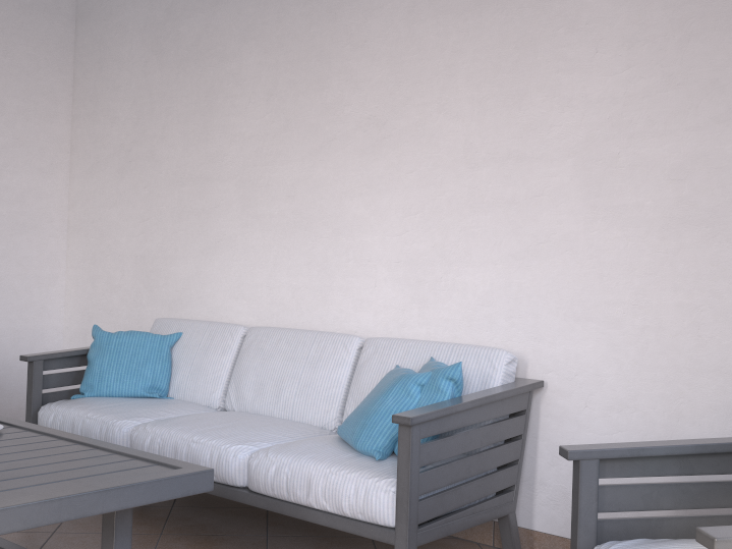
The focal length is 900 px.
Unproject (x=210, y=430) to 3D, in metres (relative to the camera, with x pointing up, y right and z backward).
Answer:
(-0.58, -0.58, -3.37)

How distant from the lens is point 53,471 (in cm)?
233

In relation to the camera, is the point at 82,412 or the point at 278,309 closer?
the point at 82,412

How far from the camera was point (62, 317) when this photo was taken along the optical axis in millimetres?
5269

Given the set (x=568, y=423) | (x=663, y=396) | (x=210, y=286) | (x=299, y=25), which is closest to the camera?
(x=663, y=396)

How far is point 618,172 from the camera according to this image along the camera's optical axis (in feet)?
10.3

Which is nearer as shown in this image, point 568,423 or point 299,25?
point 568,423

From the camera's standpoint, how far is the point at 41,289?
5153 millimetres

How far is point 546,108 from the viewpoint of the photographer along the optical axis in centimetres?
333

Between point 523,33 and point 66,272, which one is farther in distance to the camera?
point 66,272

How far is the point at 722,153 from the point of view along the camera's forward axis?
9.62ft

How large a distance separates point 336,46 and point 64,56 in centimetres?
208

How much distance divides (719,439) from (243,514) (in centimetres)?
207

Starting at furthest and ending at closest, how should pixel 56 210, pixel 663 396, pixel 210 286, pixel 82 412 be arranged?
pixel 56 210 > pixel 210 286 > pixel 82 412 > pixel 663 396

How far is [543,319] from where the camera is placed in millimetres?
3317

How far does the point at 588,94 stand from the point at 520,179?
392mm

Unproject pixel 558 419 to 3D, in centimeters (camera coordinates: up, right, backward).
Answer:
(-52, 69, -327)

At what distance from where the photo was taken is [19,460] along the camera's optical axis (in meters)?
2.43

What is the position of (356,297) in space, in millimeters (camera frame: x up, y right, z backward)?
(-100, -40, -3872)

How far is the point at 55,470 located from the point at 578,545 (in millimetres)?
1342

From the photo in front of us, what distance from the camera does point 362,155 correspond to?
3.87 m

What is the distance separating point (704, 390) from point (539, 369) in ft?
1.93

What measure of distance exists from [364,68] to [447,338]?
4.00 ft
